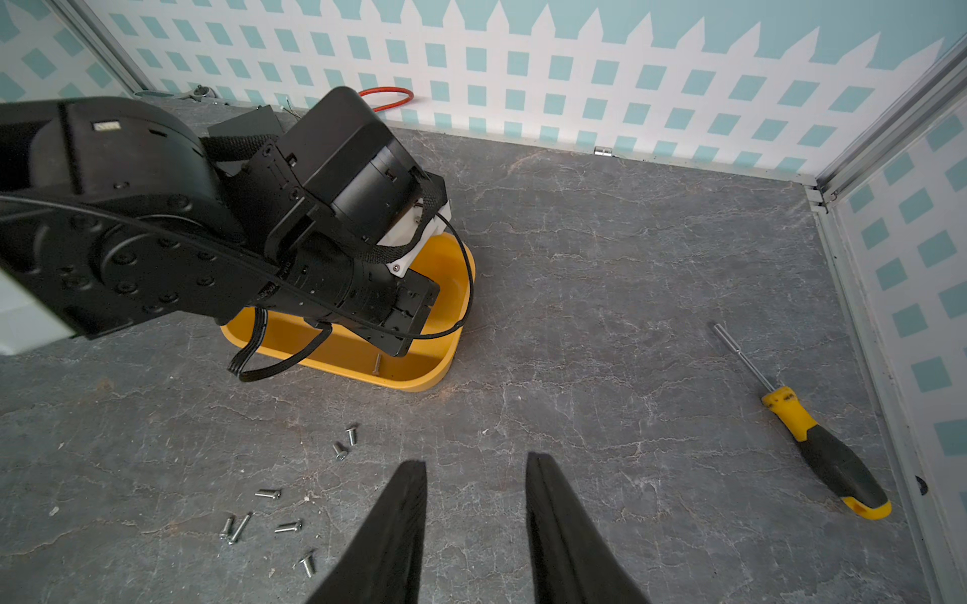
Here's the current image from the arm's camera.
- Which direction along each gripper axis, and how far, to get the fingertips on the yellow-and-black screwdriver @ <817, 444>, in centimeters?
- 31.0 centimeters to the right, then 16.7 centimeters down, then 15.9 centimeters forward.
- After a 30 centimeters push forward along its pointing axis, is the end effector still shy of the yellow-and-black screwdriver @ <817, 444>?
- No.
